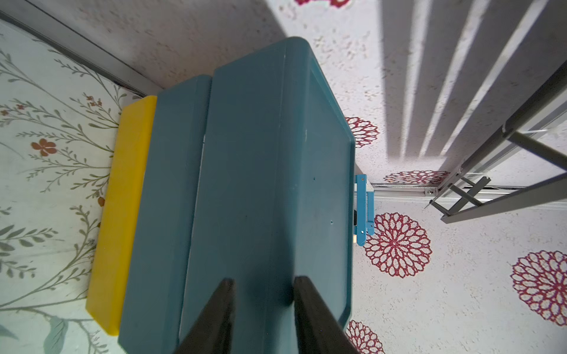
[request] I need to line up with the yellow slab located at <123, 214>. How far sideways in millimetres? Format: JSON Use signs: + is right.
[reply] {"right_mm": -128}
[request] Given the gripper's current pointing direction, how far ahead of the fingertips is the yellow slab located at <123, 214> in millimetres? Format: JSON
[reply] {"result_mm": 78}
